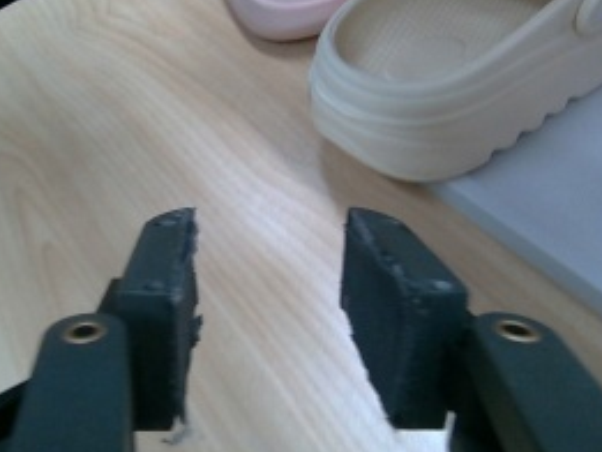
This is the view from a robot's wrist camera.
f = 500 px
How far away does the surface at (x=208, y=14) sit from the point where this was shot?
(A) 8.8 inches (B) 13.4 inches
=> B
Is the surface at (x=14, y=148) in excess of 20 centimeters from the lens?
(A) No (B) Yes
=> B
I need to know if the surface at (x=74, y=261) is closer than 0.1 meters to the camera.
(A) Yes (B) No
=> B
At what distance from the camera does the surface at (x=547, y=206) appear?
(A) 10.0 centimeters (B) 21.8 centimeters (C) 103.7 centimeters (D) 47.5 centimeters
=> B
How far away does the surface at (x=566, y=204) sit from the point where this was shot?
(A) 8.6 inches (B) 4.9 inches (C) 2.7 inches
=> A
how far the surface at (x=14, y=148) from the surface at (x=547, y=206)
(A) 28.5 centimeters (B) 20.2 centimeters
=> A
